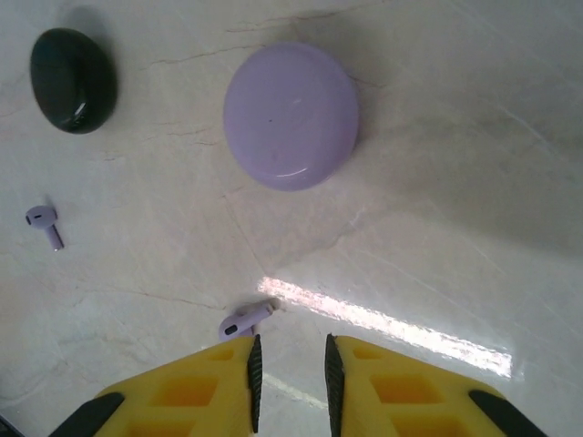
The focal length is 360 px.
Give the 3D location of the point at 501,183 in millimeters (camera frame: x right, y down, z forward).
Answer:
(65, -11, 107)

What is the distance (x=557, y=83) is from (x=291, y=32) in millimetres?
83

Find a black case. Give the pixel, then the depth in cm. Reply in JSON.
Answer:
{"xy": [73, 80], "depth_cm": 16.8}

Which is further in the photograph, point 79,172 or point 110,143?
point 79,172

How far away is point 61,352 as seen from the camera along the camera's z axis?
29.2 cm

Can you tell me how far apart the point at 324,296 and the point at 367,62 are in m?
0.090

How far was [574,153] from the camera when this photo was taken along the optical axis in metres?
0.097

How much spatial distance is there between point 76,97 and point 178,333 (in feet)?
0.442

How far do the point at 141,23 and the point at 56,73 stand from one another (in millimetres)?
51

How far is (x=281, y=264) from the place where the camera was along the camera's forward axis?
0.156 metres

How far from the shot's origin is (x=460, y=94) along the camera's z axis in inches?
4.19

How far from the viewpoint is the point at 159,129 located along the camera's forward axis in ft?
0.563

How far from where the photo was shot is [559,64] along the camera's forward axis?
9.3cm

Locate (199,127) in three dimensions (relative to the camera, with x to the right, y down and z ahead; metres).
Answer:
(-0.039, -0.041, 0.159)

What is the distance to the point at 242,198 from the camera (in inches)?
6.19

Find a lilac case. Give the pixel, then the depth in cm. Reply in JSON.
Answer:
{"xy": [291, 116], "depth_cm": 11.3}

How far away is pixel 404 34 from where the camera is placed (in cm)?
11.0

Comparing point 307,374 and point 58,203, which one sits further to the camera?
point 58,203
